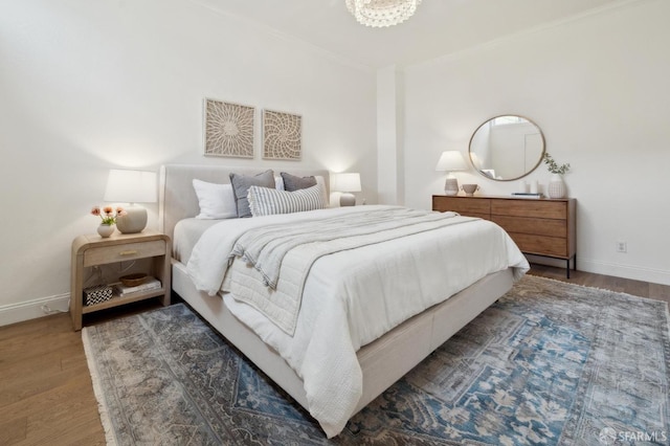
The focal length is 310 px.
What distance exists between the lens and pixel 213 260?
1.80 meters

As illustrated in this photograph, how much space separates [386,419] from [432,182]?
12.4 feet

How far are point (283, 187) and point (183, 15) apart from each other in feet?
5.91

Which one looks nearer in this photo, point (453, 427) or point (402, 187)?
point (453, 427)

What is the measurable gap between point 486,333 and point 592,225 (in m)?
2.29

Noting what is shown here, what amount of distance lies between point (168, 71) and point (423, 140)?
3.40 meters

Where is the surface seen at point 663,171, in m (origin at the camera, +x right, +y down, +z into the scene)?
(3.07, -0.49, 2.90)

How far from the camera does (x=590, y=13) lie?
3152 mm

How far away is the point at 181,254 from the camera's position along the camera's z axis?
246 centimetres

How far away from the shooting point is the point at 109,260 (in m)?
2.15

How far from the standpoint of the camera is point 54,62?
223cm

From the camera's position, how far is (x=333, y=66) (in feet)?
13.9

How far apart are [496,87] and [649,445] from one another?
3.82 metres

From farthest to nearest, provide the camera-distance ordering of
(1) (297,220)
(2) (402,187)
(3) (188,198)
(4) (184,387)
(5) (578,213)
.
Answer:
1. (2) (402,187)
2. (5) (578,213)
3. (3) (188,198)
4. (1) (297,220)
5. (4) (184,387)

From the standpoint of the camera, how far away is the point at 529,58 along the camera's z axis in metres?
3.60

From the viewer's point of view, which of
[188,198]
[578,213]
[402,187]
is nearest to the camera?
[188,198]

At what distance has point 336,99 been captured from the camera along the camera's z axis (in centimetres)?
430

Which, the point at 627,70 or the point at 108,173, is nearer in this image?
the point at 108,173

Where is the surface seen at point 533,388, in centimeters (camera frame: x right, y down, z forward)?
(96, 80, 149)

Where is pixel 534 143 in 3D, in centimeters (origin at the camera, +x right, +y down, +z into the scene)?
(232, -92, 360)

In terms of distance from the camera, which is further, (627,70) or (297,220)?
(627,70)

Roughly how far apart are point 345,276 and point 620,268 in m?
3.50

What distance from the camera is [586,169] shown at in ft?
10.8
